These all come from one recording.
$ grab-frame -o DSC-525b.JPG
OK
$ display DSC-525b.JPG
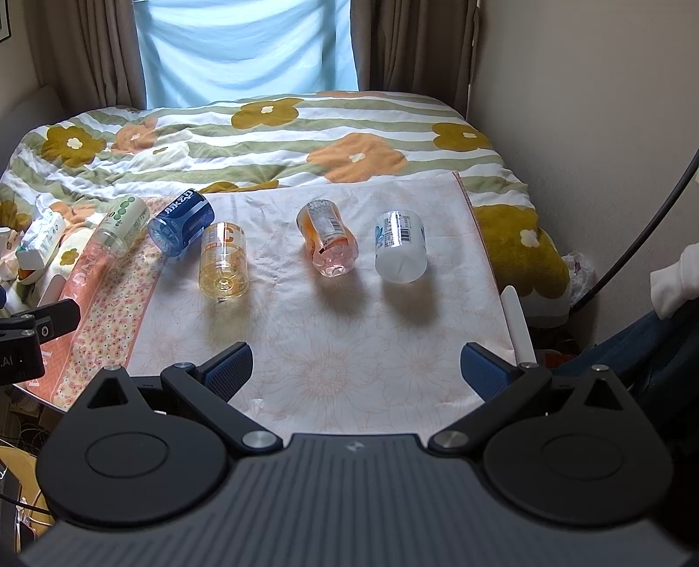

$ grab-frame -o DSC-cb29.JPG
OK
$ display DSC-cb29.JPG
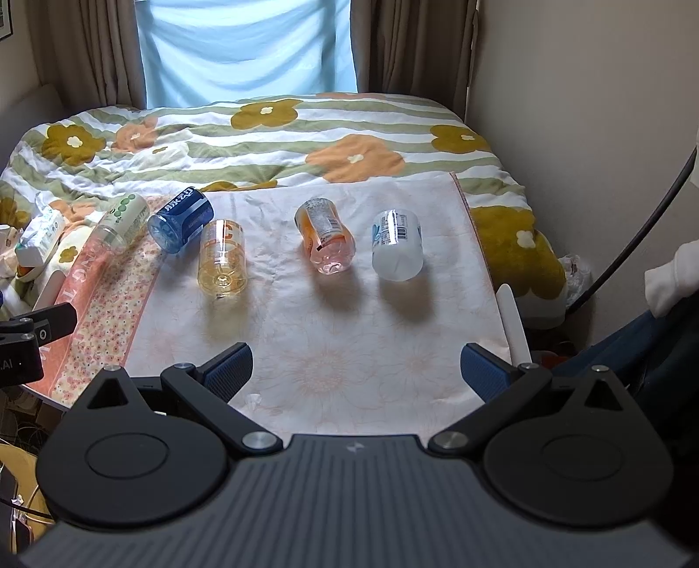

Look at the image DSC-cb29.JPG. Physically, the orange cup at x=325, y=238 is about 100 mm in length.
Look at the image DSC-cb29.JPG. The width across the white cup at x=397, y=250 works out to 57 mm.
